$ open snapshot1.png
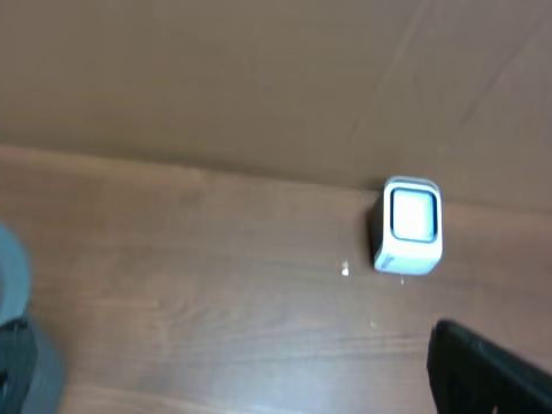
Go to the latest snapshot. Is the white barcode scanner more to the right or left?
right

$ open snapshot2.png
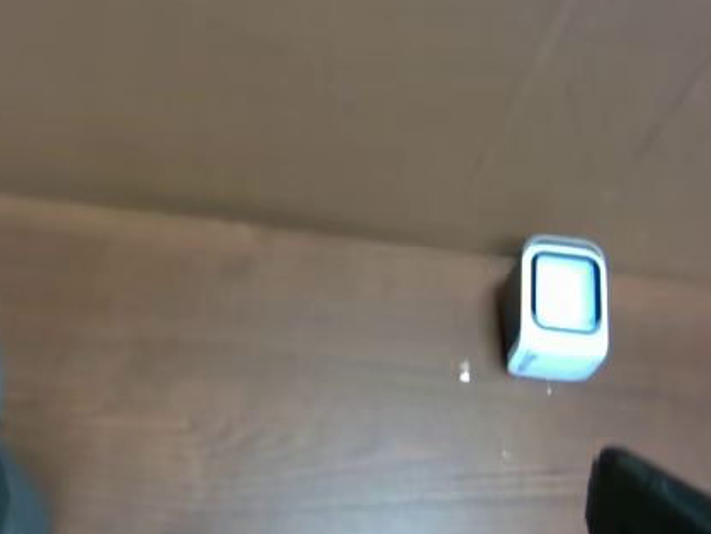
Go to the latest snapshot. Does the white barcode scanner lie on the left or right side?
right

